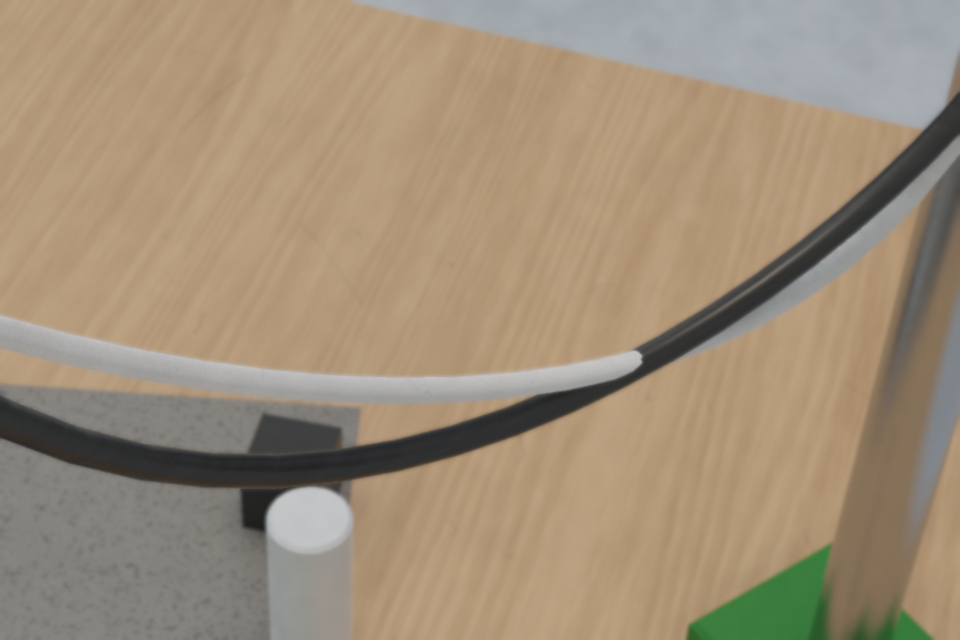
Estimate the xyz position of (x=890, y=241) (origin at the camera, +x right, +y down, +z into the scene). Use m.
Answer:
(0.169, -0.032, 0.878)

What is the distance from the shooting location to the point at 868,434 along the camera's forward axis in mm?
622

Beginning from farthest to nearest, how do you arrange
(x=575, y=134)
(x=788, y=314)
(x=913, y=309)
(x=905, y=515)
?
(x=575, y=134) > (x=788, y=314) > (x=905, y=515) > (x=913, y=309)

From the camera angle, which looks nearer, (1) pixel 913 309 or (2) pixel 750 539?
(1) pixel 913 309

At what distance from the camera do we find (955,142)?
0.536 metres

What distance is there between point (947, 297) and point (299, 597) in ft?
0.745

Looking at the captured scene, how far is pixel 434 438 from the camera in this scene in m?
0.478

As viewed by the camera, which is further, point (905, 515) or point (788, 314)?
point (788, 314)

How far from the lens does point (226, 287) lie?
2.757ft

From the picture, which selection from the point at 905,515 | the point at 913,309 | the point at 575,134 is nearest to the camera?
the point at 913,309

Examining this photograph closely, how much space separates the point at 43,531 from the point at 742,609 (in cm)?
24.5

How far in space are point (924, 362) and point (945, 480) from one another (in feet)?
0.682

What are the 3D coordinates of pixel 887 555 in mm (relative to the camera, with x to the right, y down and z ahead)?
(124, 71, 646)

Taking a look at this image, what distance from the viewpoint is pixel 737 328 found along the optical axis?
1.726 ft

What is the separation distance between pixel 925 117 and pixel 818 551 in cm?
130.6

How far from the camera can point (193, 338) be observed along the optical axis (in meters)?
0.819

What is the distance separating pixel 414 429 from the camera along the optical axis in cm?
79.1

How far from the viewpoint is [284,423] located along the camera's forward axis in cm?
74.9

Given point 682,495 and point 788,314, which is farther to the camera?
point 788,314

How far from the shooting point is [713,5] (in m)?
2.092

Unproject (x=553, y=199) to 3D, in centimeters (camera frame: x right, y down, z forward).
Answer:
(3.1, -5.0, 88.7)

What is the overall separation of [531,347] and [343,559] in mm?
183
